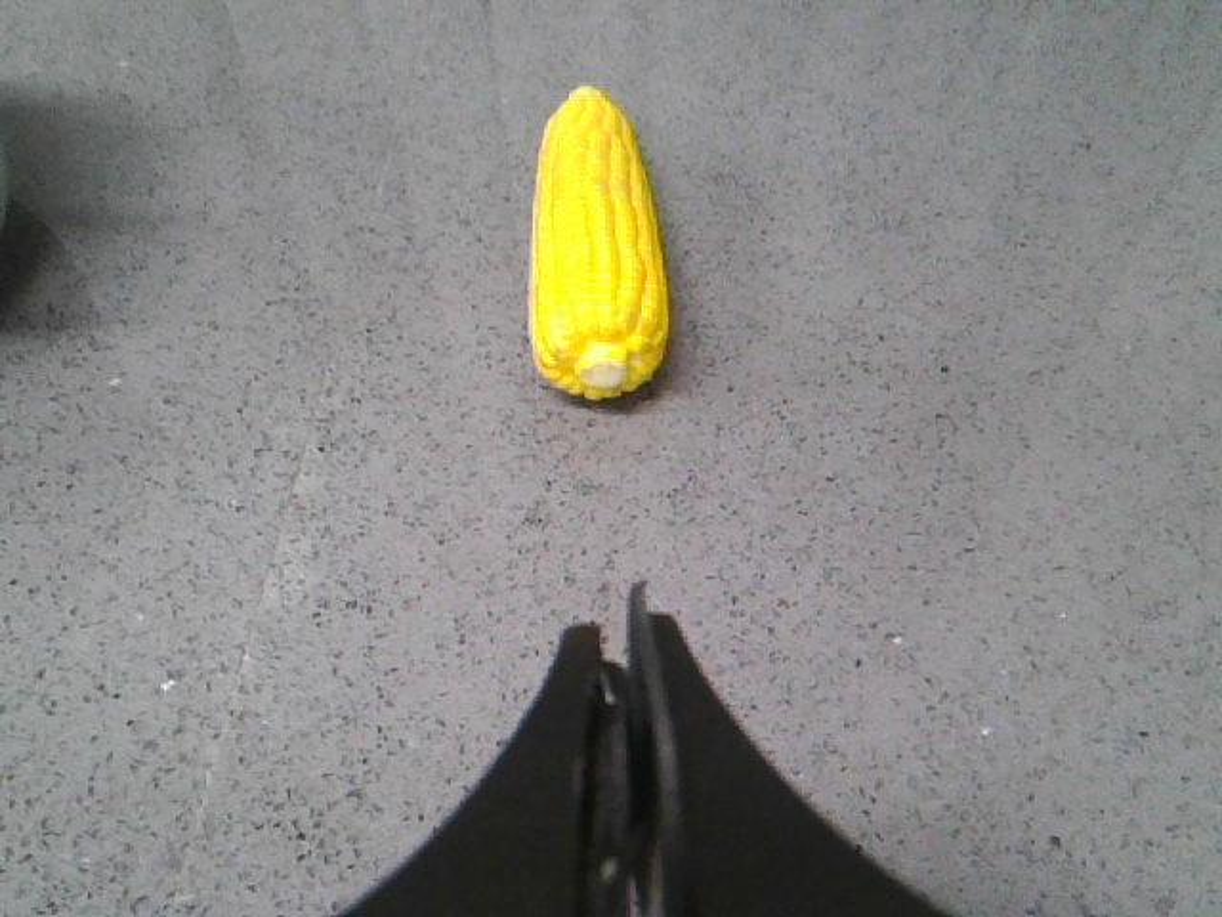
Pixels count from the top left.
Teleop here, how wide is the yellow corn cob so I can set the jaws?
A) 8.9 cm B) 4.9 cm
B
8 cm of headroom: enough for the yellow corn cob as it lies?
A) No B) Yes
B
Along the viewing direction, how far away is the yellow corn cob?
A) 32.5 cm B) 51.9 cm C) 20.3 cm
A
